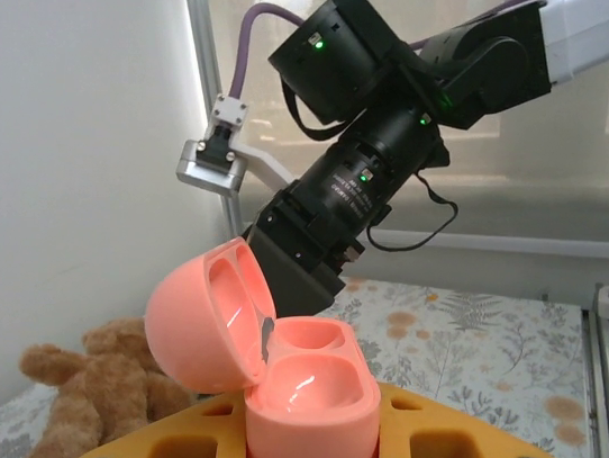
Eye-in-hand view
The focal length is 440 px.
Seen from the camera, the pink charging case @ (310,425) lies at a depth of 5.9 centimetres.
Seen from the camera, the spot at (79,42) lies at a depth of 72.4 centimetres.
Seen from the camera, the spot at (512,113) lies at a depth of 76.0 centimetres.
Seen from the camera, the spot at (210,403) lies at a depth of 7.9 centimetres.
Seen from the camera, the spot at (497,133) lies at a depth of 78.0 centimetres.
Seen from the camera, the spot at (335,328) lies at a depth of 9.5 centimetres.
